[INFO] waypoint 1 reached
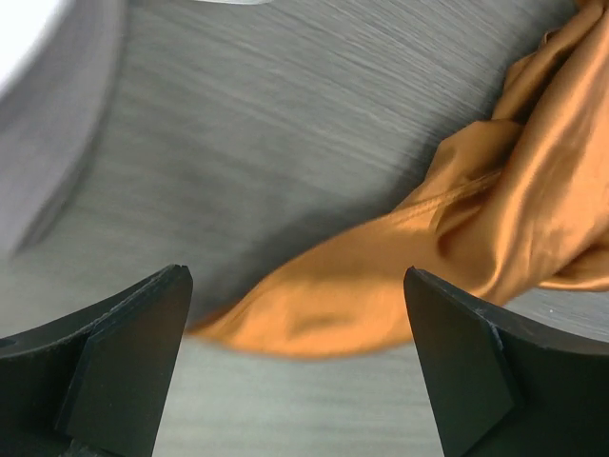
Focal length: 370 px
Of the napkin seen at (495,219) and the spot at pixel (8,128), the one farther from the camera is the napkin seen at (495,219).
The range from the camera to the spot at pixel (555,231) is 9.3 in.
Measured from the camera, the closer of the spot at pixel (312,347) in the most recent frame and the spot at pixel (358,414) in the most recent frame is the spot at pixel (312,347) in the most recent frame.
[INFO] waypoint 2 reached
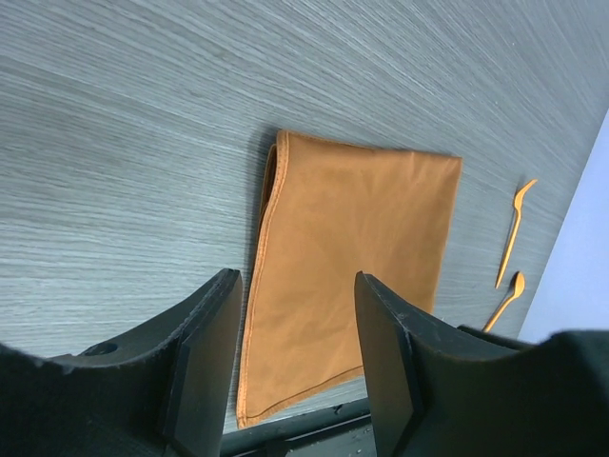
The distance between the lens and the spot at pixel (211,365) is 3.7 in.
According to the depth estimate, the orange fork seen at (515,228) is 21.8 in from the camera.
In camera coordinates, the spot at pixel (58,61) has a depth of 6.7 in.
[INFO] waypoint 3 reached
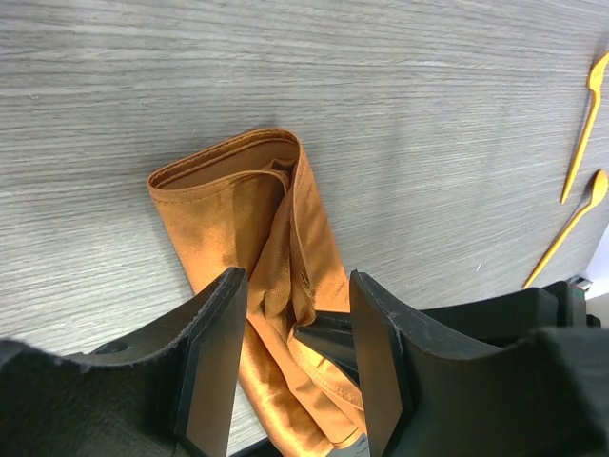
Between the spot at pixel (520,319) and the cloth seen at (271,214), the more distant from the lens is the cloth seen at (271,214).
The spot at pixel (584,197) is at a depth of 18.5 in.
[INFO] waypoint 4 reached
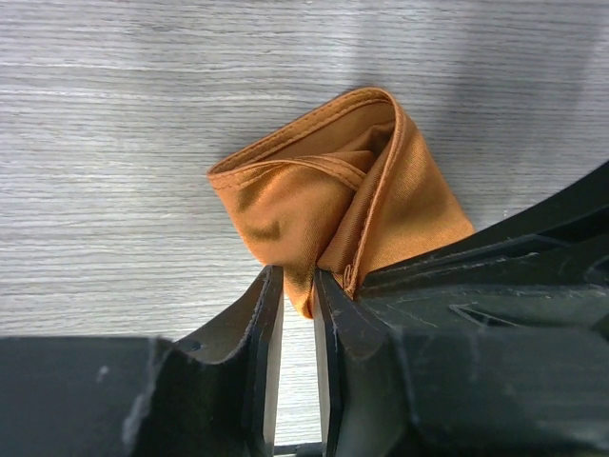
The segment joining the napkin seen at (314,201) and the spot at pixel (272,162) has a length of 0.9 in.
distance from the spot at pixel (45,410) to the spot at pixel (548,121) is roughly 8.1 in
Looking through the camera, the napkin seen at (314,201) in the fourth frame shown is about 5.8 in away.
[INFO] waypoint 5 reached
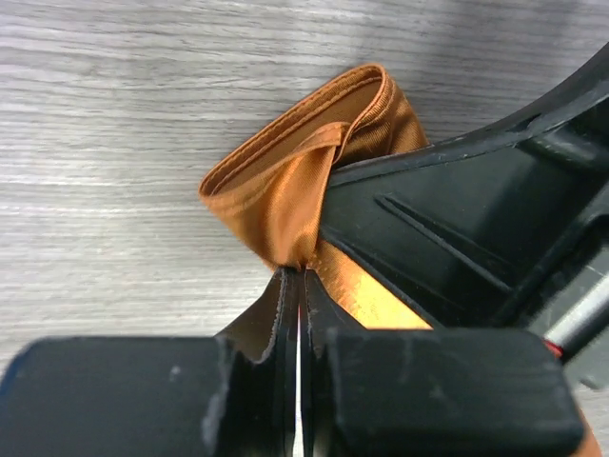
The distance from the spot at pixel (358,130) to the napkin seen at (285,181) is 1.2 in.
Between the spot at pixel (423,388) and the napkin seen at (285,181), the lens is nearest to the spot at pixel (423,388).
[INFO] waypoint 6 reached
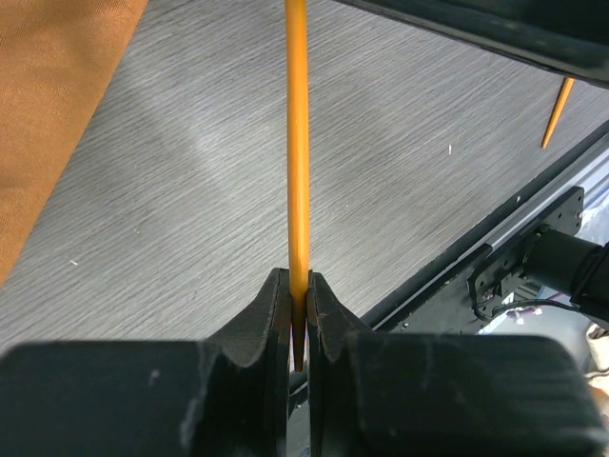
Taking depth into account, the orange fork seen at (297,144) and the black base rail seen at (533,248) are 15.9 in apart.
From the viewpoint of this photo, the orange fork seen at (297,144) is 4.0 in away.
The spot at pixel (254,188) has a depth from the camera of 9.2 in.
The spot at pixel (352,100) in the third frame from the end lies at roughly 6.0 in from the camera.
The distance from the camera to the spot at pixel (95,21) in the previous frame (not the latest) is 4.8 in.
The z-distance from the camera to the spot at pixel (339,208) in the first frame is 8.6 in.
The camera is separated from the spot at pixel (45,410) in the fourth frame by 1.2 in.
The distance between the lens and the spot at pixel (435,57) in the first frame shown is 9.2 in.
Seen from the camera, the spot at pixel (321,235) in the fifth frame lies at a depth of 5.4 in.
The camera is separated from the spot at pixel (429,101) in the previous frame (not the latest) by 5.9 in.
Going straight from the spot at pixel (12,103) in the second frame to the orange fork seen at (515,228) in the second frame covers 23.4 in.
